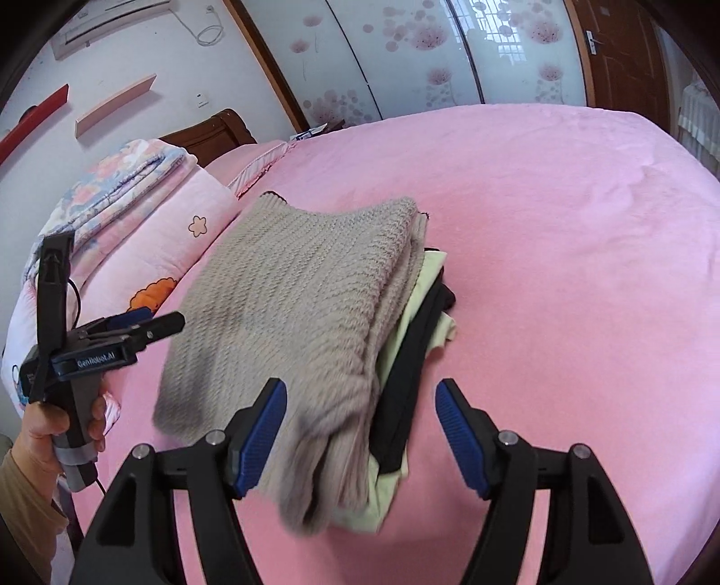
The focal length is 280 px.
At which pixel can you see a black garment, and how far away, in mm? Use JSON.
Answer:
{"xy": [410, 387], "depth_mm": 192}

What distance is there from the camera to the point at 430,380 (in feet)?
0.763

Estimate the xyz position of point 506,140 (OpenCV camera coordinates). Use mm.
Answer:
(348, -404, 498)

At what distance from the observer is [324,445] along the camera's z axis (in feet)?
0.459

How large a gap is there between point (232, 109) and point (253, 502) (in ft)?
6.392

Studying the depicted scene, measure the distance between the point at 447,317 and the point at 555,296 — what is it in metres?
0.121

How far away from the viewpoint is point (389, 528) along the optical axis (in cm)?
16.0

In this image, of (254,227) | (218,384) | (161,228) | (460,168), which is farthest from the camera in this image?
(161,228)

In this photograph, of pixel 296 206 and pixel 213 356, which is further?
pixel 296 206

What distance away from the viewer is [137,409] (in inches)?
14.38

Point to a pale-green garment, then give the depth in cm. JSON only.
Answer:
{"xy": [387, 486], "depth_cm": 16.5}

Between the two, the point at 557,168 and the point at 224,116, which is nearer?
the point at 557,168

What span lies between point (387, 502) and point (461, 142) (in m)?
0.714

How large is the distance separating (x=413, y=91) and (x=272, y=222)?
165.7 cm

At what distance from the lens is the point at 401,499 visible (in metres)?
0.174

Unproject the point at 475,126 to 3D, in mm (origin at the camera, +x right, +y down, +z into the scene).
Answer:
(328, -525, 610)

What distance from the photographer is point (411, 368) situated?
19.7 cm

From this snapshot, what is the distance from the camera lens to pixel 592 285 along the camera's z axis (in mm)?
214

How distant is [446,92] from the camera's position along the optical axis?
48.15 inches
